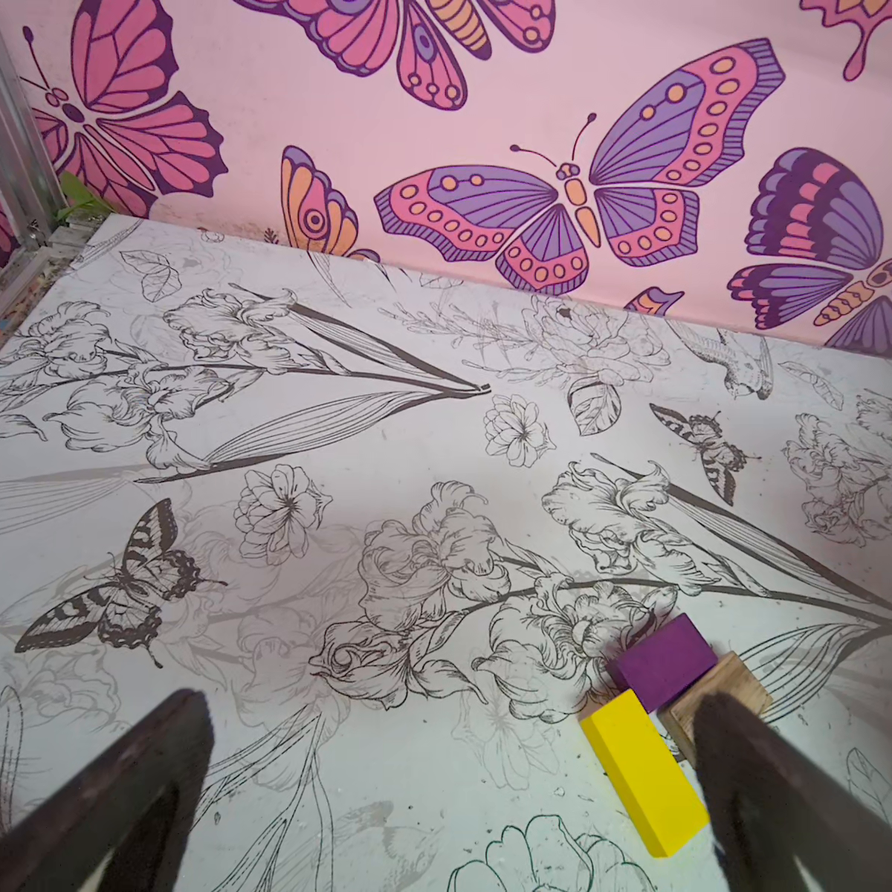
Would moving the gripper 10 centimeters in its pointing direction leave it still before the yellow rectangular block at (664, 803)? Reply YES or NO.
NO

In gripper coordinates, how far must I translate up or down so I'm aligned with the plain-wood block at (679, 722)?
15.7 centimeters down

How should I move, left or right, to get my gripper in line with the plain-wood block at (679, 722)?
Right

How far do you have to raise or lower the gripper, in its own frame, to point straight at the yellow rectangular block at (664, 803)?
16.5 centimeters down

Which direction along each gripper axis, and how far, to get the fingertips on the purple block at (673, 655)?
12.5 centimeters to the right; 14.4 centimeters down; 13.9 centimeters forward

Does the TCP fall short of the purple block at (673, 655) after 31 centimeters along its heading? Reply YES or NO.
NO

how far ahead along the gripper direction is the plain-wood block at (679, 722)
10.9 centimeters

